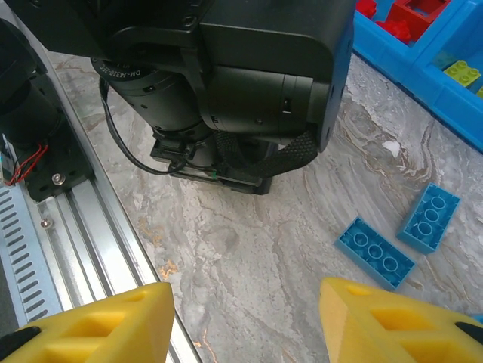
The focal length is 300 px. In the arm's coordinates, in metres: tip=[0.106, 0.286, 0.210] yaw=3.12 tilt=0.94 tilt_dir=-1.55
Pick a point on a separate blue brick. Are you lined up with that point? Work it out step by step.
Separate blue brick: at (363, 245)
Spot straight below the gripper: (258, 324)
Gap right in the image ≈ 0.100 m
Gap up in the image ≈ 0.062 m
Image right, in the arm's axes = (cos(yaw), sin(yaw)) = (cos(3.12), sin(3.12)) = (-1.000, 0.022)
Image up, in the arm's axes = (-sin(yaw), cos(yaw)) = (-0.022, -1.000)
Move = gap right × image right + gap up × image up = 0.100 × (-1.000, 0.022) + 0.062 × (-0.022, -1.000) = (-0.101, -0.060) m
Target = tip + move = (0.106, 0.286) + (-0.101, -0.060) = (0.005, 0.226) m
Length of the move = √((-0.101)² + (-0.060)²) = 0.117 m
Lined up (within 0.02 m)? 0.117 ≥ 0.02, so no
